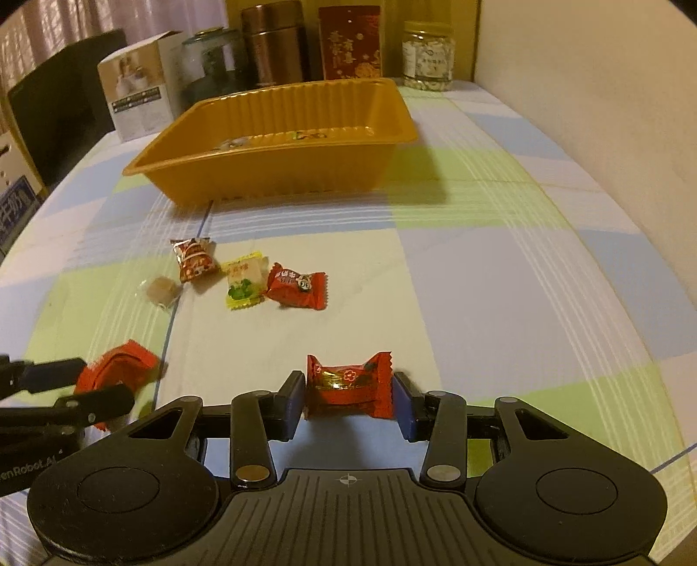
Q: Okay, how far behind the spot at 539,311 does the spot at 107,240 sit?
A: 7.8 cm.
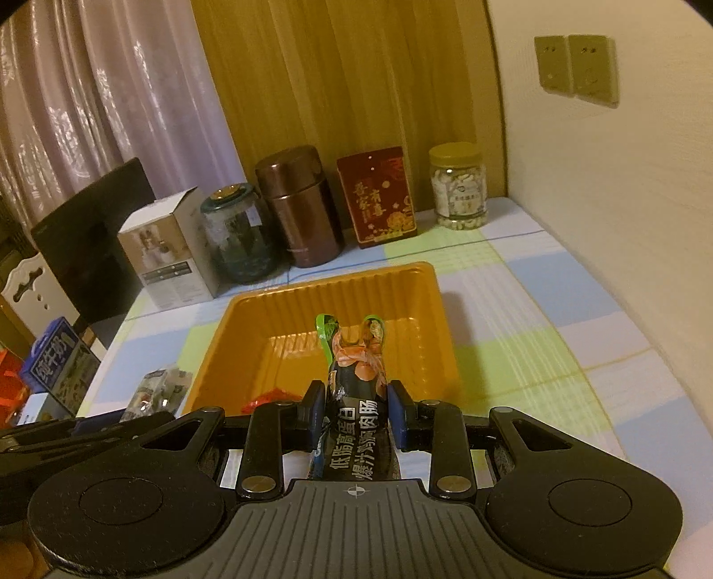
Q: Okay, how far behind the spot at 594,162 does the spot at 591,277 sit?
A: 6.9 cm.
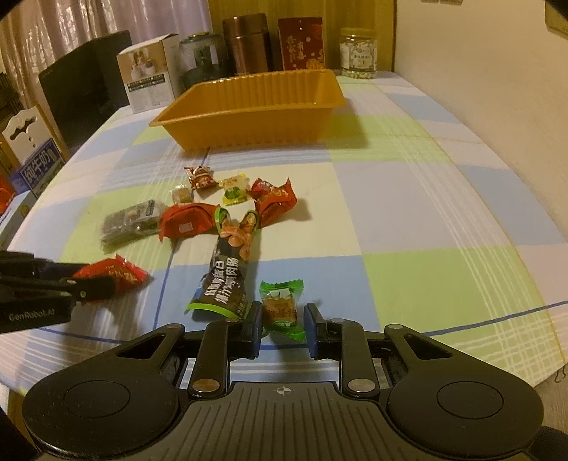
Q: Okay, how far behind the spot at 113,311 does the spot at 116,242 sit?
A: 5.6 cm.
